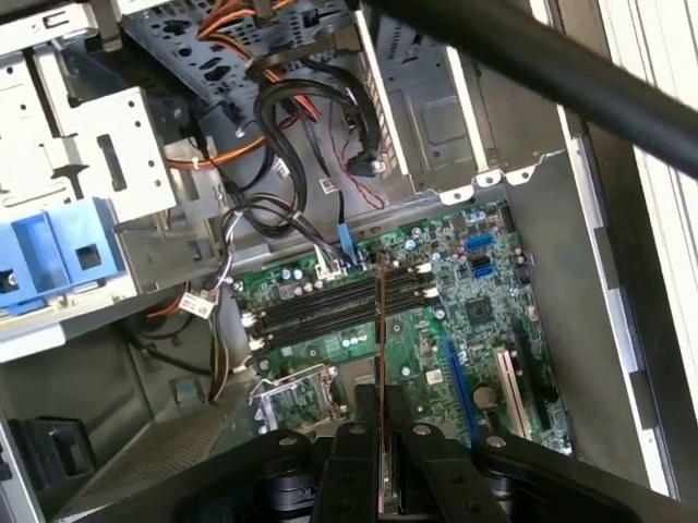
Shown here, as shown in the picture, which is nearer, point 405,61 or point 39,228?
point 39,228

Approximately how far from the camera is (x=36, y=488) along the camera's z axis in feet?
0.758

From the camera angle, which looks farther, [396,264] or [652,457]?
[396,264]

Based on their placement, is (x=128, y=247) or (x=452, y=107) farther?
(x=452, y=107)

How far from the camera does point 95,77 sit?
0.237 meters

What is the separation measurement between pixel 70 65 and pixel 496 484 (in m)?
0.264

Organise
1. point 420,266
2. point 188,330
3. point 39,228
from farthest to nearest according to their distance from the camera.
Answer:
point 188,330
point 420,266
point 39,228

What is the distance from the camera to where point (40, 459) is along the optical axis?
233mm

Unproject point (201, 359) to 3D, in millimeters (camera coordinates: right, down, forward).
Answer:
(-133, 83, 384)

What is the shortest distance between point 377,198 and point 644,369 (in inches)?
8.79

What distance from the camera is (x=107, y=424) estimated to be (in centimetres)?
32.2

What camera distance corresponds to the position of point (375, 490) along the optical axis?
0.086m

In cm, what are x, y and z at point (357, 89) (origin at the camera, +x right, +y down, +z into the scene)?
(0.5, -10.7, 26.1)

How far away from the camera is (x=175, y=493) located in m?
0.086

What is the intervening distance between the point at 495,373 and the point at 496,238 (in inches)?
4.68

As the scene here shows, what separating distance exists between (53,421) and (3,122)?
158 mm

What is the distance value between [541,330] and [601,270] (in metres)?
0.170

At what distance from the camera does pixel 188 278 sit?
0.288m

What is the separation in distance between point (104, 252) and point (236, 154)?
0.124 meters

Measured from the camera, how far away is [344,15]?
0.280m

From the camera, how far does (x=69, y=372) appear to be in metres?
0.291

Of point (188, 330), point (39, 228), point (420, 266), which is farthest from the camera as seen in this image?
point (188, 330)

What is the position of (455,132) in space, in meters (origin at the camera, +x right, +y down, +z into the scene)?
(0.091, -0.115, 0.370)
